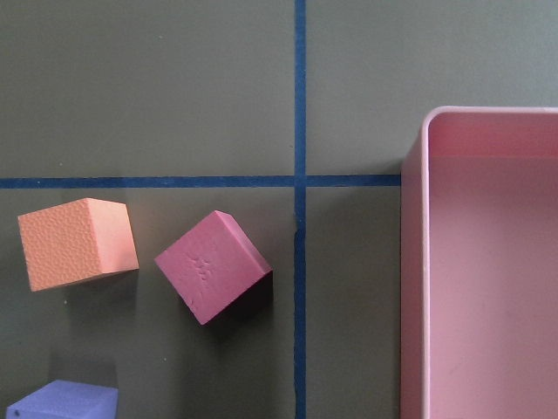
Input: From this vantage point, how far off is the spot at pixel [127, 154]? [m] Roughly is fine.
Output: 0.37 metres.
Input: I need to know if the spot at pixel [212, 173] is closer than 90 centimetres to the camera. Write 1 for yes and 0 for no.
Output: 1
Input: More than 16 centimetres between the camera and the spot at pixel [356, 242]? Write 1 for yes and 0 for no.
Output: 1
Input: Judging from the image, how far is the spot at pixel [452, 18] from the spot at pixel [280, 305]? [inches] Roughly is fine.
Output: ~12 inches
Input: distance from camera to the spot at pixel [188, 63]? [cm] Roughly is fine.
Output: 38 centimetres or so.
